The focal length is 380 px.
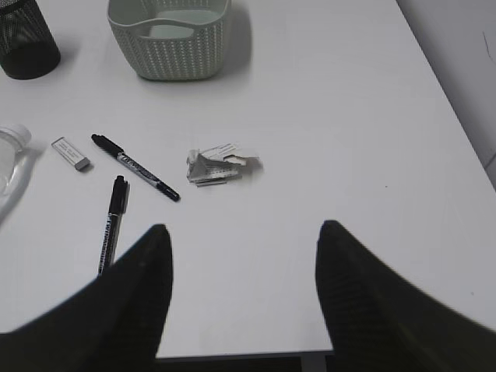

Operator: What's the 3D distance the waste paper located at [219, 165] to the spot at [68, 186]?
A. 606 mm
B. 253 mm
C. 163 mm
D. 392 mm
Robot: C
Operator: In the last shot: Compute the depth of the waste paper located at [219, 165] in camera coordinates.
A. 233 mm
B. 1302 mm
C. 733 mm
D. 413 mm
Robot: D
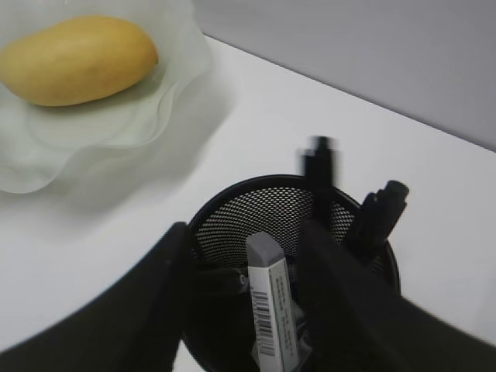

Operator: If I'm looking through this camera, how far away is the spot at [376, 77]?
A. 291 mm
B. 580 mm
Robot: A
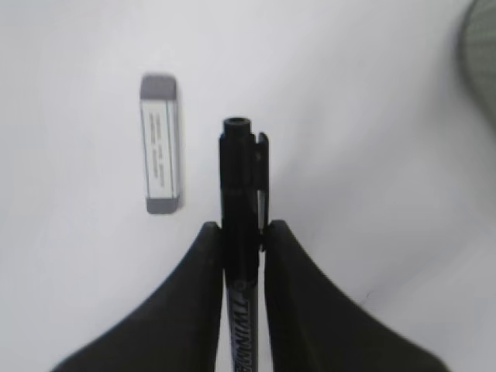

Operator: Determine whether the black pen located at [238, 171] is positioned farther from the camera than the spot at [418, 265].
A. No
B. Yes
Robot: A
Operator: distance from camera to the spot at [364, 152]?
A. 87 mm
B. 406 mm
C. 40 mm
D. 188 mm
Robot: D
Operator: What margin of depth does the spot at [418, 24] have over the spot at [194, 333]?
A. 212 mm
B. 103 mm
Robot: B
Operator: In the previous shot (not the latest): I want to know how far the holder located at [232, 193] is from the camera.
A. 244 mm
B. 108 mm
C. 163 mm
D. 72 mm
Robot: C
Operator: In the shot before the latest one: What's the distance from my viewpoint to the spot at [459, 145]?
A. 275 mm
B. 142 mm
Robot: A
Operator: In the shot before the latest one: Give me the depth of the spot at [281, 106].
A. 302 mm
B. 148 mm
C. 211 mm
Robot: A
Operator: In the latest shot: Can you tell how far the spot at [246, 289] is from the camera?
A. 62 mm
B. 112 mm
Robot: B
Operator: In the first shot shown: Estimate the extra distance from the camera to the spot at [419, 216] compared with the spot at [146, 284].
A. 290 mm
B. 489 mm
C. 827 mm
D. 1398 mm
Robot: A
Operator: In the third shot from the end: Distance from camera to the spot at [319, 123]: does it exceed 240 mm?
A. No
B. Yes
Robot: B
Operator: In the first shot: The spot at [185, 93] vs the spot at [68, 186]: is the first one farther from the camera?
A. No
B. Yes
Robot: B
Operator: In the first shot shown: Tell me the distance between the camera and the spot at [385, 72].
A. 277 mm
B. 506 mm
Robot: B
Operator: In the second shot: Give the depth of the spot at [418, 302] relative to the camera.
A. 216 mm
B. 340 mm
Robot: A
